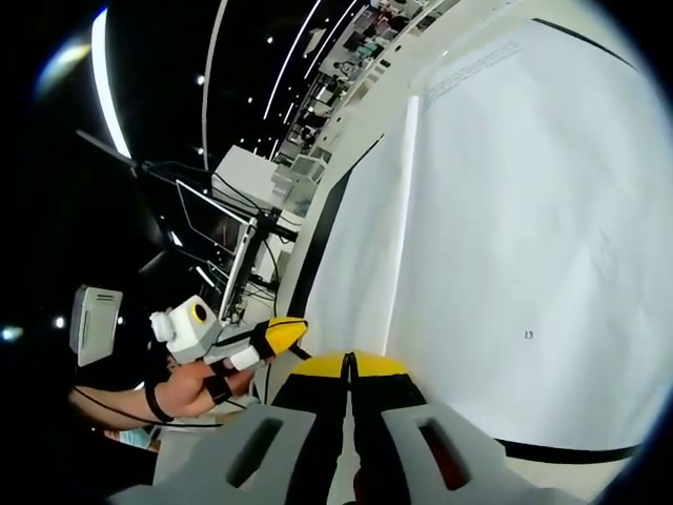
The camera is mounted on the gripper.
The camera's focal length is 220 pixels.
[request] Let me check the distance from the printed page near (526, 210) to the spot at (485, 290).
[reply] 1.4 in
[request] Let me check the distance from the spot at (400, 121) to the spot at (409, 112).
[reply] 1.1 in
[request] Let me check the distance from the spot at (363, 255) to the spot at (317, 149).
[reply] 128.9 in
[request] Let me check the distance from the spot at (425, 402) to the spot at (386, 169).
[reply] 8.2 in
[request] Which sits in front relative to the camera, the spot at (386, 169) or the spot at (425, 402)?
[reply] the spot at (425, 402)
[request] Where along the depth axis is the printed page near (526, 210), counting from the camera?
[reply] 2.5 in
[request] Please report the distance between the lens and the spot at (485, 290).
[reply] 2.8 in
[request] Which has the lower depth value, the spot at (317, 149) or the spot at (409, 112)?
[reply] the spot at (409, 112)
